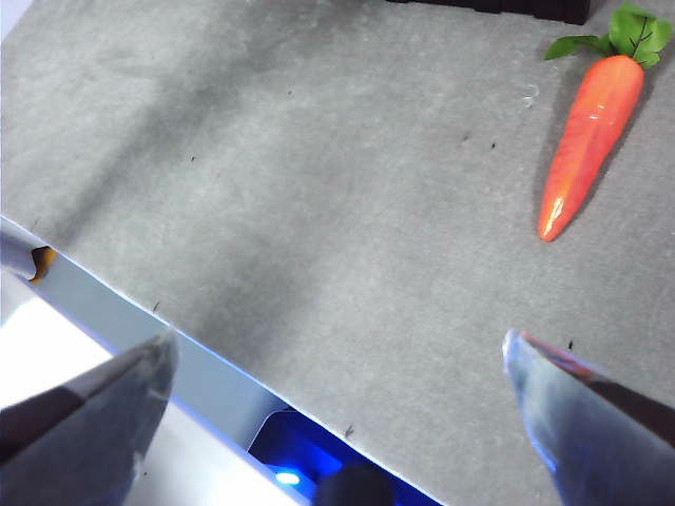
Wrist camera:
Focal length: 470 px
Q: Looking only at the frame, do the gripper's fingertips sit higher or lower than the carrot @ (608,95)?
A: Lower.
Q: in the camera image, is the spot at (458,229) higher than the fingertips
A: Yes.
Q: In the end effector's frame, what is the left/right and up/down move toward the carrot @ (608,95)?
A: Right 18.1 cm and up 5.4 cm.
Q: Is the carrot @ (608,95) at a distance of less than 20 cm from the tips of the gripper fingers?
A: No.
